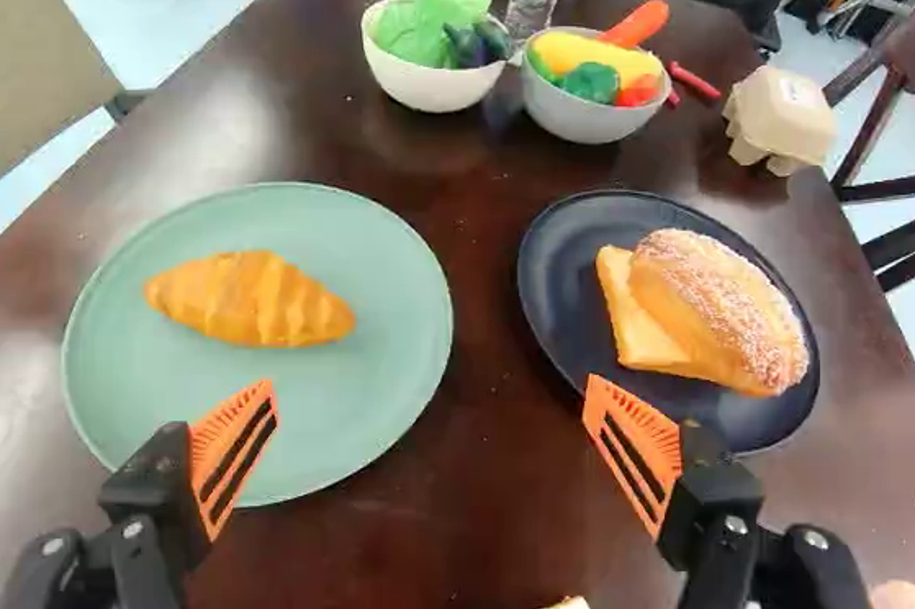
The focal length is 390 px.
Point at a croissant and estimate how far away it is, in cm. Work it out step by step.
Position in the image: (251, 300)
Edges: (146, 299), (342, 299)
Apparent span = 342 - 146 = 196 px
Real span ≈ 13.2 cm
Depth = focal length · real span / apparent span = 390 · 13.2 / 196 = 26.3 cm
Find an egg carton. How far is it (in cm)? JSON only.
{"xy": [779, 117], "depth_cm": 42.8}
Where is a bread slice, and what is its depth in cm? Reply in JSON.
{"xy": [627, 333], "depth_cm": 29.9}
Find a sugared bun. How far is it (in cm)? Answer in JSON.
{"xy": [719, 313], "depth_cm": 25.6}
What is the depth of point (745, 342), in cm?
24.8
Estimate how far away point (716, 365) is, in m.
0.267
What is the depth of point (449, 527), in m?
0.234
